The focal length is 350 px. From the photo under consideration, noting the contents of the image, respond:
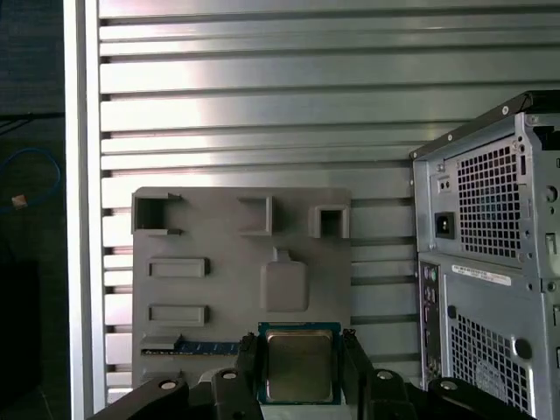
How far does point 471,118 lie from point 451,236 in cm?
14.1

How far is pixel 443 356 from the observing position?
0.961 ft

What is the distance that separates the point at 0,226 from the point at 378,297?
4.482ft

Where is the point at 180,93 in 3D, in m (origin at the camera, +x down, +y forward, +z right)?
(-0.126, 0.358, -0.103)

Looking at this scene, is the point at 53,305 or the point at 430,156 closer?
the point at 430,156

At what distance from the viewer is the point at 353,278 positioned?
1.162 ft

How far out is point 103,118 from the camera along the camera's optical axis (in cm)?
35.6

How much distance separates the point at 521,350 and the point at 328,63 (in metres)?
0.299

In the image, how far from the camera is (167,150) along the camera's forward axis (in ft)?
1.167

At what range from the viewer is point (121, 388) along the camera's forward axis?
0.348 m

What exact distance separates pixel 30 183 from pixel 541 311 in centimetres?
145.0

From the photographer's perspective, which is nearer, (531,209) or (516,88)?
(531,209)

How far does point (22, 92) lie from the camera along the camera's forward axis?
47.77 inches

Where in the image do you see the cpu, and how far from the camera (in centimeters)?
(299,368), 15.1 centimeters

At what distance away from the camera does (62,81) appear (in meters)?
1.214

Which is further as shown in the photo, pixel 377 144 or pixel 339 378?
pixel 377 144

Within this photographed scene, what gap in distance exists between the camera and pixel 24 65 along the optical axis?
1.216m

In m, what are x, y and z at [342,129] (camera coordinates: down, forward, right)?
(-0.088, 0.357, 0.064)
